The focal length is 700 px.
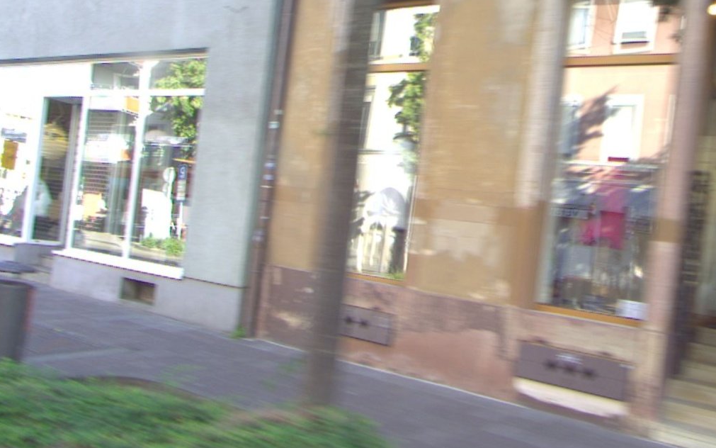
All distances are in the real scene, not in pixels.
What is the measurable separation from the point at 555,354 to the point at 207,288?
14.9 ft

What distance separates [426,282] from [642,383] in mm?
2311

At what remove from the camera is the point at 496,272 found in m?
6.43

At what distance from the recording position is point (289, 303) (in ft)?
26.4

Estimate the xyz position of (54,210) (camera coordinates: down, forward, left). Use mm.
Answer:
(-222, 13896, 5565)

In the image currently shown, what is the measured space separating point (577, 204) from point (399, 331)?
835 centimetres

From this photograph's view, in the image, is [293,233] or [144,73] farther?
[144,73]

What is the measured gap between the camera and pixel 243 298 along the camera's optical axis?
842 centimetres

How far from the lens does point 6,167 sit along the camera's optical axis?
15.0 metres

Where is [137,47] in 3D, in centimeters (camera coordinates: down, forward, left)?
(-225, 994, 289)

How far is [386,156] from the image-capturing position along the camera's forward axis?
306 inches

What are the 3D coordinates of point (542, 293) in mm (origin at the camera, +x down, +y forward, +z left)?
(629, 6475, -1753)

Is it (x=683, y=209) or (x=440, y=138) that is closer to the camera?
(x=683, y=209)

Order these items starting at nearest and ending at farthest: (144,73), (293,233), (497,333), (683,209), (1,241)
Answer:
(683,209) < (497,333) < (293,233) < (144,73) < (1,241)

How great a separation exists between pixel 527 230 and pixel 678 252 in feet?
4.40

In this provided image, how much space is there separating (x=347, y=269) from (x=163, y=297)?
20.2 ft

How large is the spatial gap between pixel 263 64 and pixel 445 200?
292cm

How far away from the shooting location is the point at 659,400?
5350 millimetres

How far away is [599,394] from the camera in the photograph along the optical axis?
18.5 ft

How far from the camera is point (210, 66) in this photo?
899 centimetres

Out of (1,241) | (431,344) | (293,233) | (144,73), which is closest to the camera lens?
(431,344)

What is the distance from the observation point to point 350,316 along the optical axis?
3.66 m

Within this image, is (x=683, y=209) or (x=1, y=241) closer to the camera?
(x=683, y=209)
